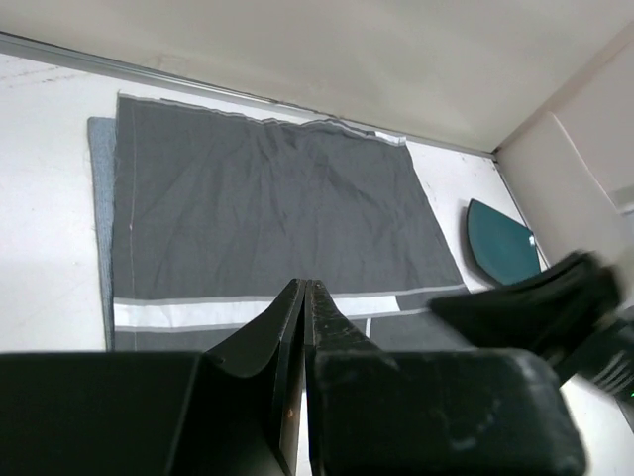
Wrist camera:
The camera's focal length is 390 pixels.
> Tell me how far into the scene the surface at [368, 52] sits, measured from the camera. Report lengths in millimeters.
653
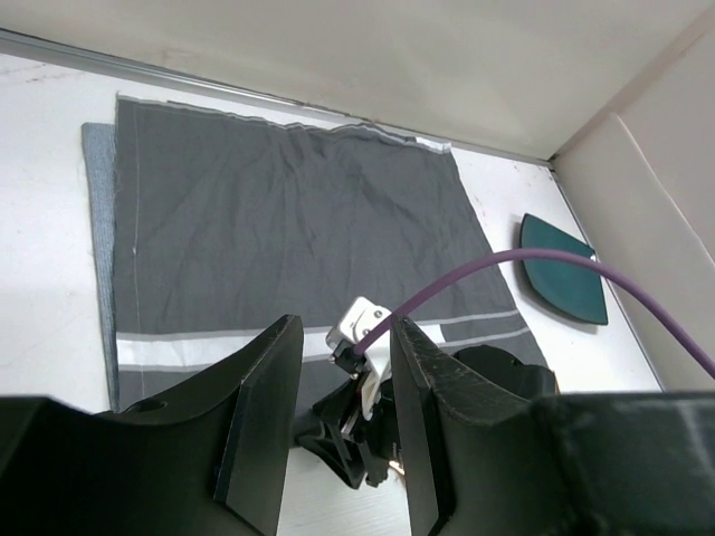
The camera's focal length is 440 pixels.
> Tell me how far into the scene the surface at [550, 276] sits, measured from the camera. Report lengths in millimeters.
716
